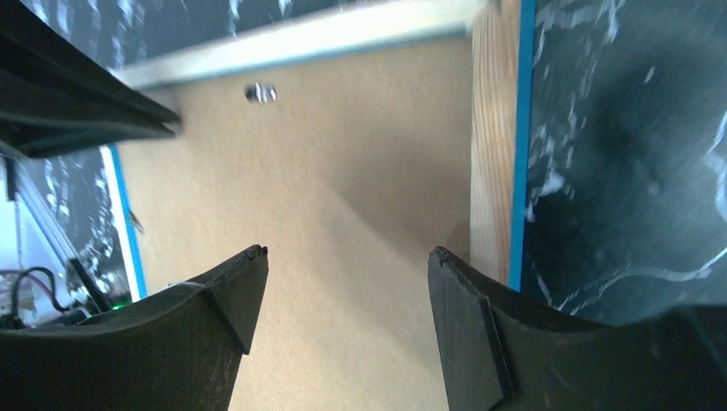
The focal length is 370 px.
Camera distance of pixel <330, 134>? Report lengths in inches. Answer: I'd say 7.2 inches.
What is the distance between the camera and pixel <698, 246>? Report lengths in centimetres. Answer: That's 11.6 centimetres.
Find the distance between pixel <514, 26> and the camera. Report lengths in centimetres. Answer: 13.0 centimetres or so.
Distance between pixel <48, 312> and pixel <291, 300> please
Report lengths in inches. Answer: Close to 19.0 inches.
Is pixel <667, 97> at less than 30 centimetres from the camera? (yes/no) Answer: Yes
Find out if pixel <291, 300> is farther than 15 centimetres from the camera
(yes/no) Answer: Yes
